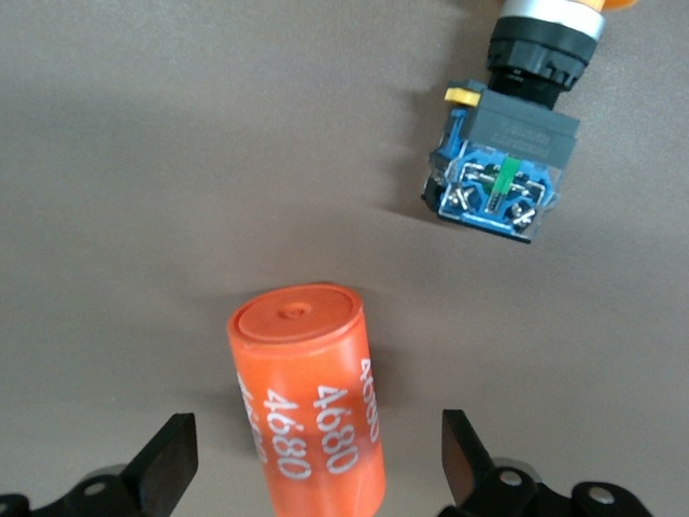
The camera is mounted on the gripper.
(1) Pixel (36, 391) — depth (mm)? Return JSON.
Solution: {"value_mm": 166}
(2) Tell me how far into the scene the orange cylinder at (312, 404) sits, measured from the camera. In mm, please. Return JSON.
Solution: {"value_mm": 129}
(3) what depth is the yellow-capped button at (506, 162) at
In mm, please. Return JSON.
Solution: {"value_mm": 125}
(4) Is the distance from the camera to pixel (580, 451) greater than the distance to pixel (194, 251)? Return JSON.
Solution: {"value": true}
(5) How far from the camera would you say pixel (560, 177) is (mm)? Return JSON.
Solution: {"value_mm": 128}
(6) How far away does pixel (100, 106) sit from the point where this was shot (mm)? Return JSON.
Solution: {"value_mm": 135}
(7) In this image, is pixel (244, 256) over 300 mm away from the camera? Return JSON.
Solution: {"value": false}
